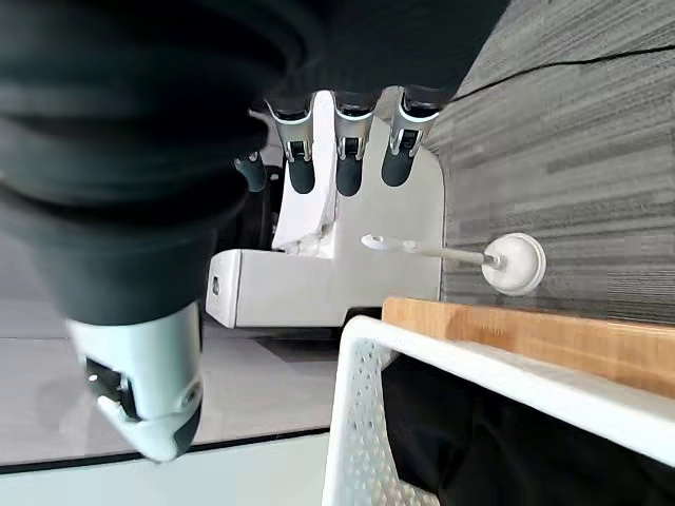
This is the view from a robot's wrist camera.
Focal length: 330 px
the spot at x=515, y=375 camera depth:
17 centimeters
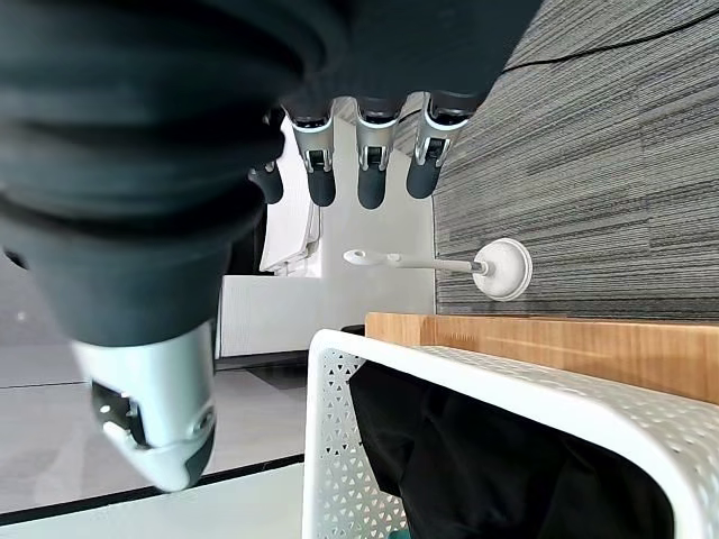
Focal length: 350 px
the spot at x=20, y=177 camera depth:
5 centimeters
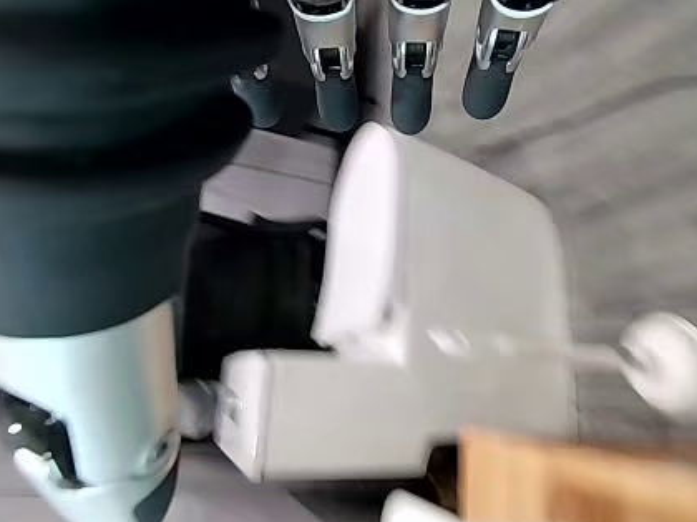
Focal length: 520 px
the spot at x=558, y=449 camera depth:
44 centimeters
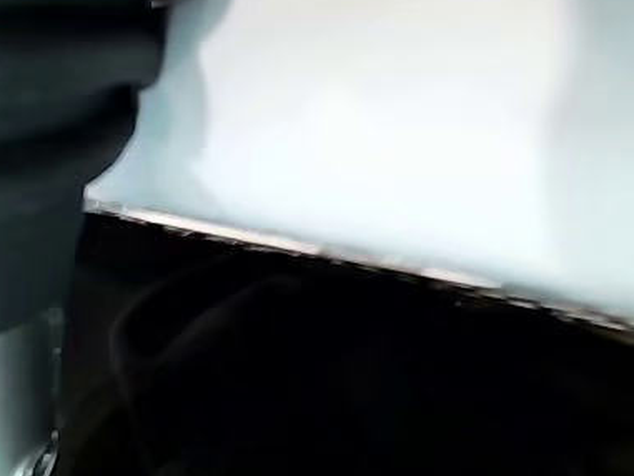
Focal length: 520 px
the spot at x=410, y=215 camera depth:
7 centimeters
